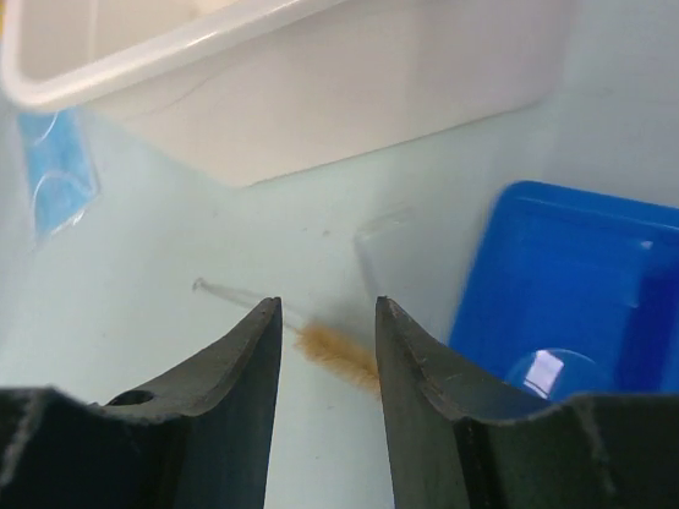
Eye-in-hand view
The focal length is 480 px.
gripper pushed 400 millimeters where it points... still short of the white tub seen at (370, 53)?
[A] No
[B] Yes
A
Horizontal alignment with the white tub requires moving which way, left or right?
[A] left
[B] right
B
